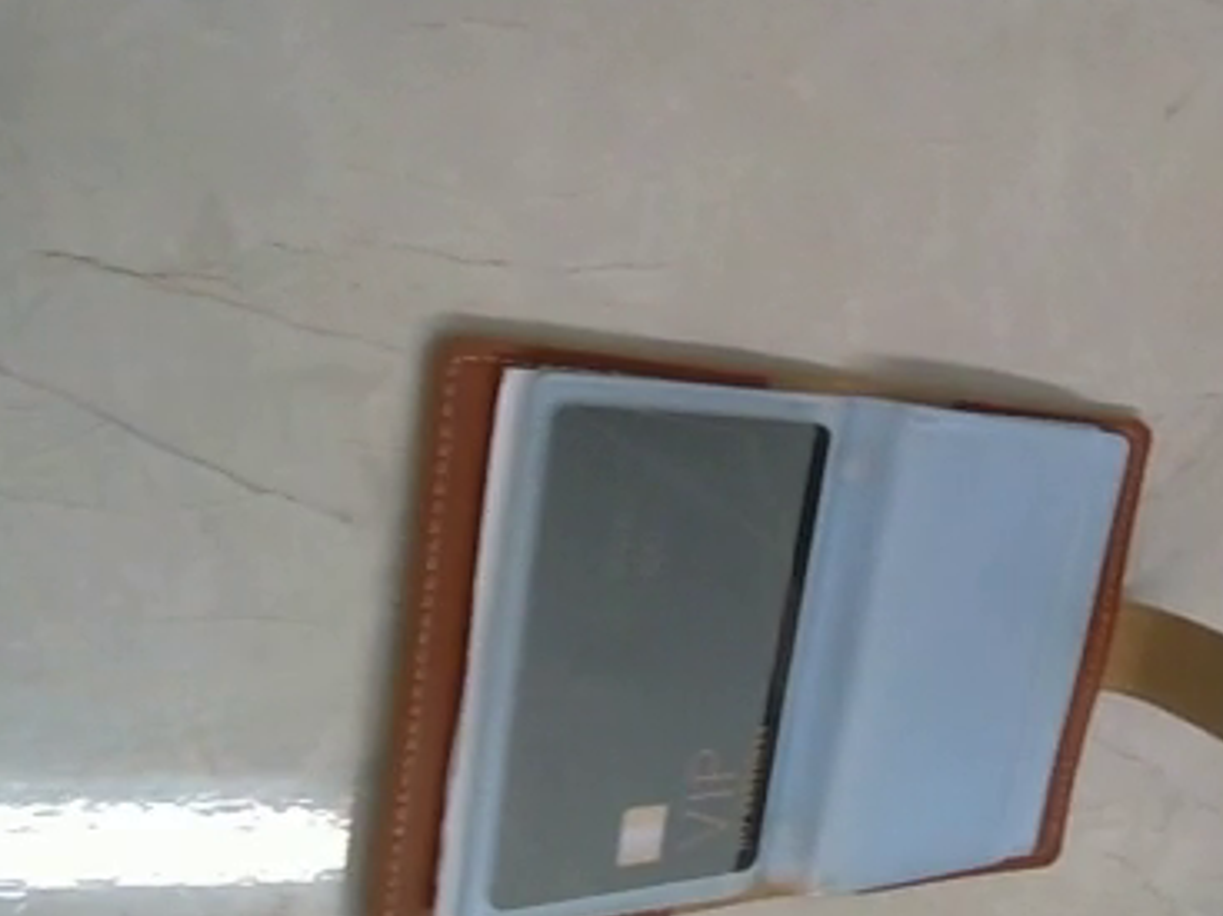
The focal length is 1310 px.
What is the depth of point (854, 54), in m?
0.22
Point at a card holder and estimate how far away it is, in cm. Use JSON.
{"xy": [764, 634], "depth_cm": 23.3}
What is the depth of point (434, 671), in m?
0.20
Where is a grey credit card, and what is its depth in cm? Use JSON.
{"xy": [674, 517], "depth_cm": 21.7}
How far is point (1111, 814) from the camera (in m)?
0.32
